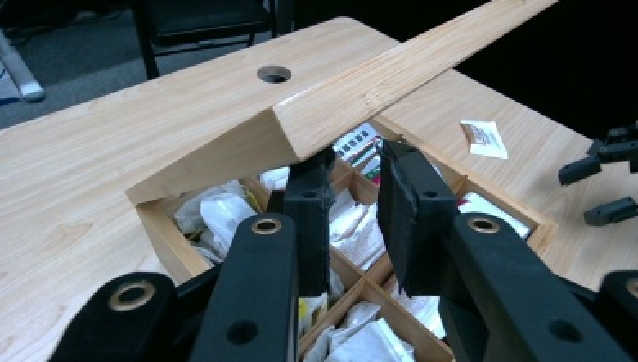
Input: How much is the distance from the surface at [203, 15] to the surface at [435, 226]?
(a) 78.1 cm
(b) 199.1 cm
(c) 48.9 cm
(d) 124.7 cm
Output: (d) 124.7 cm
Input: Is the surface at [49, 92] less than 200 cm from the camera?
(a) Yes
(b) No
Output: (a) Yes
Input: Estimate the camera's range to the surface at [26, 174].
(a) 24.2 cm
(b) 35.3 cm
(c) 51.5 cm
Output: (b) 35.3 cm
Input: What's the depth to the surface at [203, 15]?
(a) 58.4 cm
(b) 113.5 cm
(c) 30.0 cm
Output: (b) 113.5 cm
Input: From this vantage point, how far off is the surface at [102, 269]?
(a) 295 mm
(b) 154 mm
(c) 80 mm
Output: (a) 295 mm
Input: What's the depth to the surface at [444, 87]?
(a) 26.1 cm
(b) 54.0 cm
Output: (b) 54.0 cm
